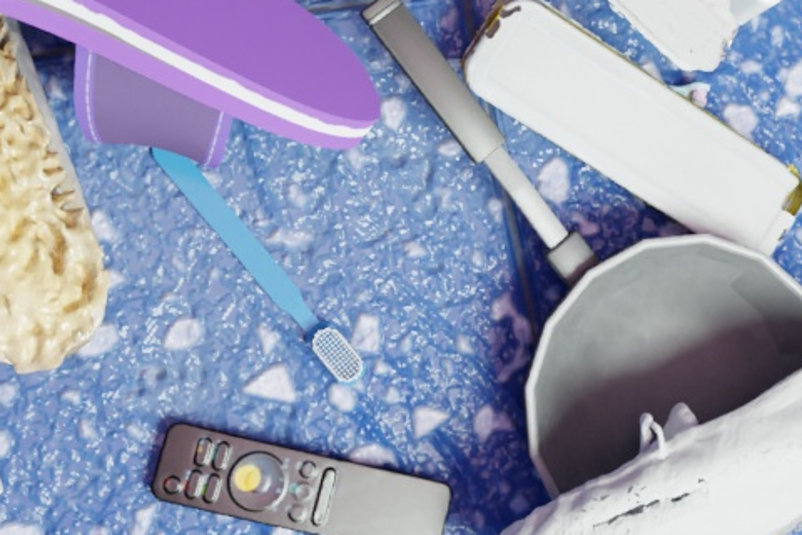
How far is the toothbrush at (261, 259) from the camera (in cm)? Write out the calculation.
Edge pixels: (168, 151), (357, 379)
Actual span across the line of sight: about 15.6 cm
Span in the image = sqrt((357 - 168)^2 + (379 - 151)^2) = 296 px
Focal length: about 1530 px
Distance = focal length * actual span / span in the image = 1530 * 15.6 / 296 = 80.6 cm
